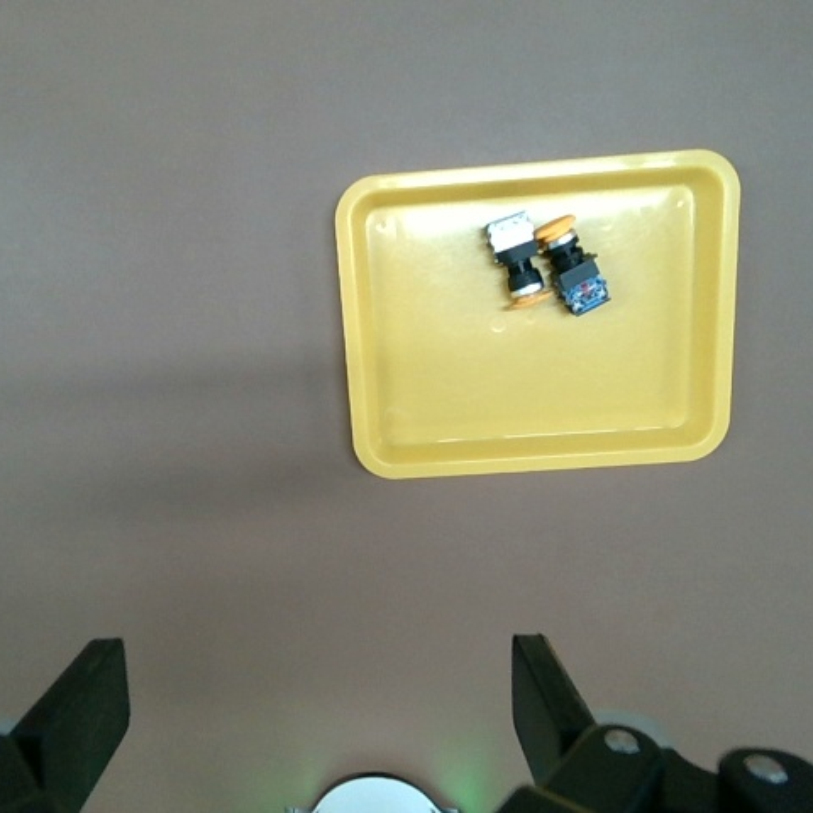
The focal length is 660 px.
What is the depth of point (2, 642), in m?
0.686
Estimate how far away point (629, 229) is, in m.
0.566
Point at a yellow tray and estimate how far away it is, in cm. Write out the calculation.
Position in the image: (466, 385)
Opposite edges: (345, 332), (734, 302)
Apparent size = √((734 − 345)² + (332 − 302)²) = 390 px
True size ≈ 33.1 cm
Depth = focal length × true size ÷ apparent size = 660 × 33.1 ÷ 390 = 56.0 cm
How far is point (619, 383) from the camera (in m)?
0.596
